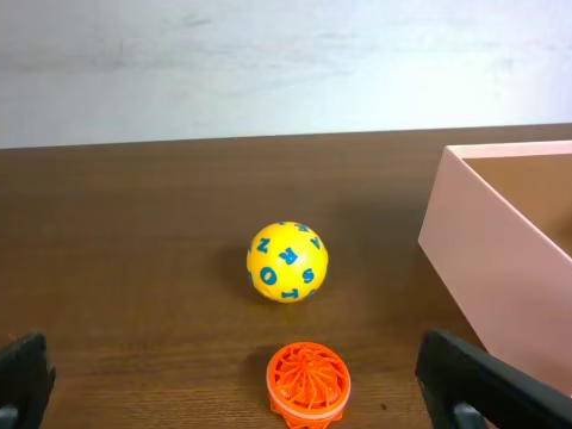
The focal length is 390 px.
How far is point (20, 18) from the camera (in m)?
0.526
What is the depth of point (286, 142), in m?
0.597
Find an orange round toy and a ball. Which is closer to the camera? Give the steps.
Orange round toy: pixel (306, 371), depth: about 24.8 cm
Ball: pixel (288, 250), depth: about 29.0 cm
Comparison: 24.8 < 29.0
Closer: orange round toy
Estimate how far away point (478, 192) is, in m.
0.292
